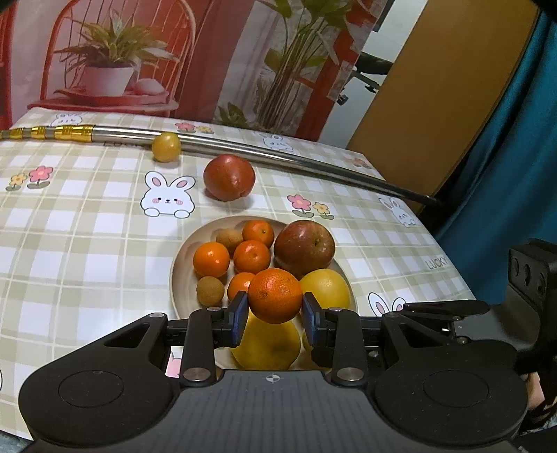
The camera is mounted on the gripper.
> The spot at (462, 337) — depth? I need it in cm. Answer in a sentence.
The distance from the camera to the spot at (462, 337) comes out to 14.2 cm.
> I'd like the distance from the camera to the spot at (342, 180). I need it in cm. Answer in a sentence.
Measured from the camera, the spot at (342, 180) is 53.4 cm away.
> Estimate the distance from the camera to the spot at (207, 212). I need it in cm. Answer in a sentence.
In camera coordinates, the spot at (207, 212) has a depth of 33.1 cm.
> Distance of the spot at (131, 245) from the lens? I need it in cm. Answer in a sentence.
From the look of it, the spot at (131, 245) is 25.1 cm from the camera.
